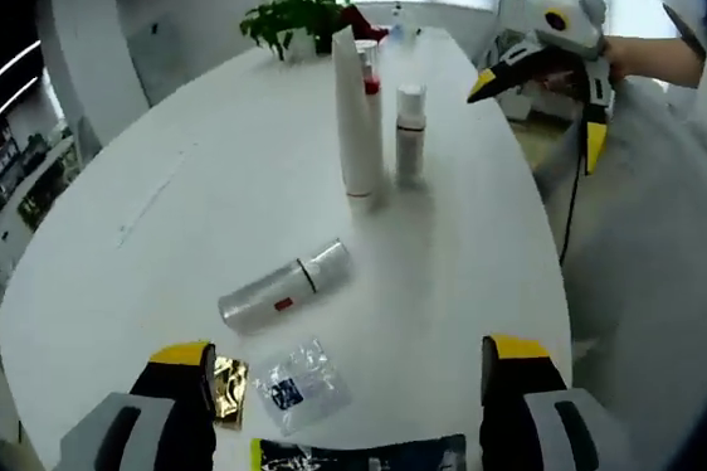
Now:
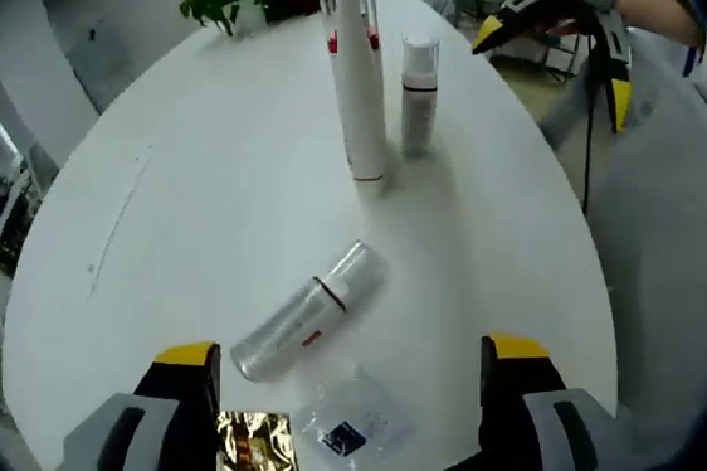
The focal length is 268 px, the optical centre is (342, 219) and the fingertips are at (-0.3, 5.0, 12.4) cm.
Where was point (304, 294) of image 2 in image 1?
[286, 270]
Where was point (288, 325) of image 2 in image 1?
[268, 291]
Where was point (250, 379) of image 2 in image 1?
[230, 326]
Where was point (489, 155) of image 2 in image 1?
[474, 192]
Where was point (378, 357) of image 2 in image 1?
[334, 334]
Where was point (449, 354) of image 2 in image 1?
[395, 344]
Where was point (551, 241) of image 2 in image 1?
[516, 269]
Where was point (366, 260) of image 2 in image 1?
[339, 253]
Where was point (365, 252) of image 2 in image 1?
[339, 246]
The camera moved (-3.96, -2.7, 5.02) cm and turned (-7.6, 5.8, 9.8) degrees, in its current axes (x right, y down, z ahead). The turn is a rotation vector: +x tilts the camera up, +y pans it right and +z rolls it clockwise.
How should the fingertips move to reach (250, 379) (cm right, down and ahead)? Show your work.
Same point in image 1: (230, 326)
Lens distortion: too large to triangulate
Estimated depth ≈ 14.4 cm
Right of the camera ≈ -6.0 cm
Down from the camera ≈ 10.4 cm
From the fingertips = (right, down, depth) − fingertips = (-6.0, 10.4, 14.4) − (-0.3, 5.0, 12.4) = (-5.7, 5.4, 2.0) cm
Would the fingertips close on that exact spot? no
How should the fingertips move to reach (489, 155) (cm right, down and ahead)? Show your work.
Same point in image 1: (474, 192)
Lens distortion: too large to triangulate
Estimated depth ≈ 25.1 cm
Right of the camera ≈ 15.9 cm
Down from the camera ≈ -6.9 cm
From the fingertips = (right, down, depth) − fingertips = (15.9, -6.9, 25.1) − (-0.3, 5.0, 12.4) = (16.2, -11.9, 12.7) cm
Would the fingertips close on that exact spot? no
